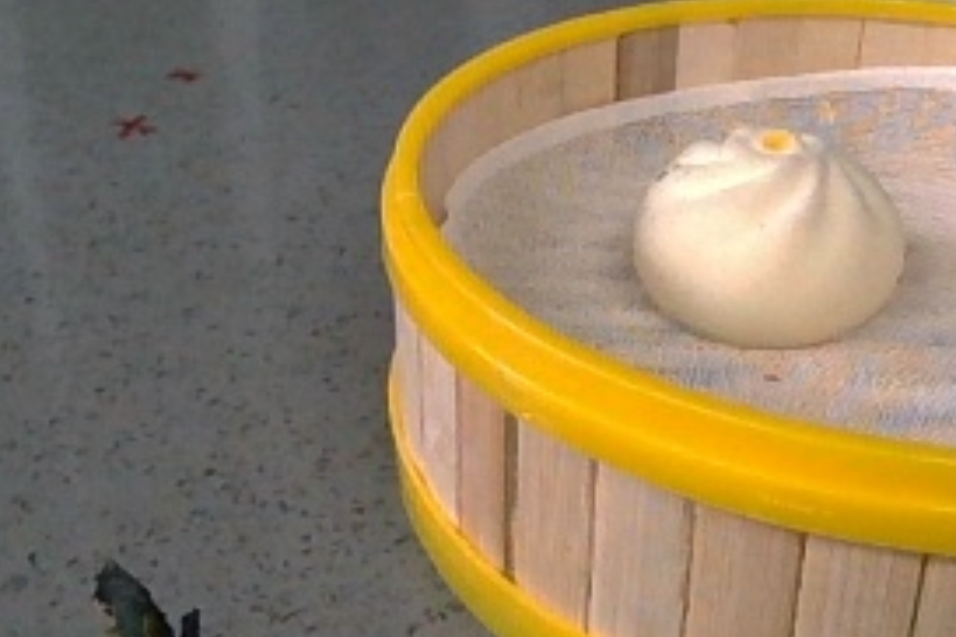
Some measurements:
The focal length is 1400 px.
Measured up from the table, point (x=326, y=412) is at zero millimetres.
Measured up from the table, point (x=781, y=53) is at fifty-three millimetres.
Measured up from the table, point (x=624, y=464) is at fifty-five millimetres.
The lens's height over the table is one hundred seventy-nine millimetres.
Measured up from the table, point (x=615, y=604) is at twenty-five millimetres.
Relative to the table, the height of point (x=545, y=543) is thirty millimetres.
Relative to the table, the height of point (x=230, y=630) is zero millimetres.
